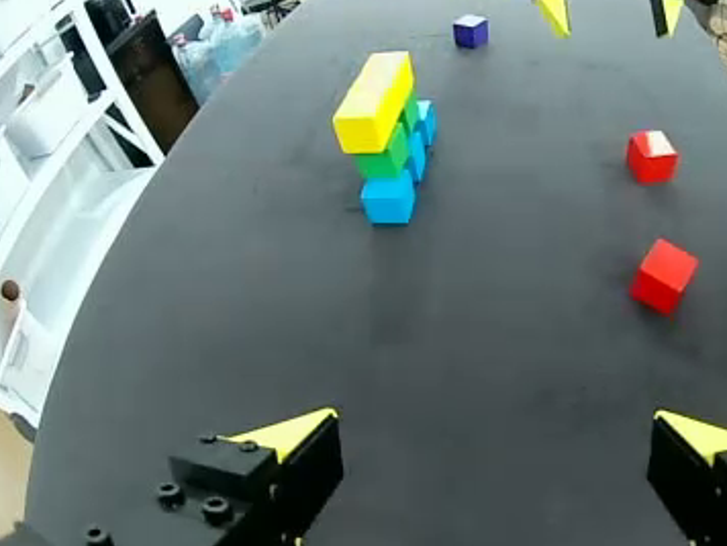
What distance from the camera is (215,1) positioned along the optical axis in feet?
7.354

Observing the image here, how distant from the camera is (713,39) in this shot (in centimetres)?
152.7

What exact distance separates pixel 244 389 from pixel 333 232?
0.138 m

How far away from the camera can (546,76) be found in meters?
0.391

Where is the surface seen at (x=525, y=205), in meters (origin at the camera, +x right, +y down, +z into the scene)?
(0.120, -0.051, 0.301)

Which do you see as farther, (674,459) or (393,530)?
(393,530)

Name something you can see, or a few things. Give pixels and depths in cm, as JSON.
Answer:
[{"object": "purple cube", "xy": [470, 29], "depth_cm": 43.4}]

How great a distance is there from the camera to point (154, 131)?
176.2cm

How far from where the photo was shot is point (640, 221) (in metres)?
0.263

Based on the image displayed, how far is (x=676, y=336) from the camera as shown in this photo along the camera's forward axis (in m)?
0.211

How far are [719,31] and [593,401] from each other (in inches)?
108.29

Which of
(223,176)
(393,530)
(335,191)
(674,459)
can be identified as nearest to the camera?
(674,459)

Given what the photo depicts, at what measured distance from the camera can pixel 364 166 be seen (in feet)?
0.998

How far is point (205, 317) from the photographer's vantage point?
1.081ft

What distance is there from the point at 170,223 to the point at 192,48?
74.75 inches

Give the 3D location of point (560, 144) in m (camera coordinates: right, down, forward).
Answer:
(0.164, -0.112, 0.328)

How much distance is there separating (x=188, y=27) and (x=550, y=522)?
8.750 feet

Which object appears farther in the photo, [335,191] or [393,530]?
[335,191]
